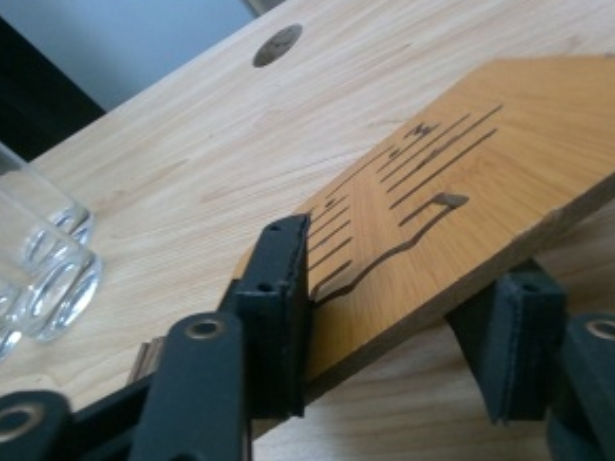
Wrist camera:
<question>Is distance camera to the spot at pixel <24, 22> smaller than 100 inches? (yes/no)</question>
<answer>Yes</answer>
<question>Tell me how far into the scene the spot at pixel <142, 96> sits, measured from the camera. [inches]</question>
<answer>About 20.1 inches from the camera.</answer>
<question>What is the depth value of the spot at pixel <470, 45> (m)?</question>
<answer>Close to 0.220 meters.</answer>
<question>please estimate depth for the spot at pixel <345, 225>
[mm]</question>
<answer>The camera is 155 millimeters from the spot at pixel <345, 225>.</answer>
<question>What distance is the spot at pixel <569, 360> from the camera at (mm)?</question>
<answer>Depth: 64 millimeters.</answer>
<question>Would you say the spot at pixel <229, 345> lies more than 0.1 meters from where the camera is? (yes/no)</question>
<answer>No</answer>
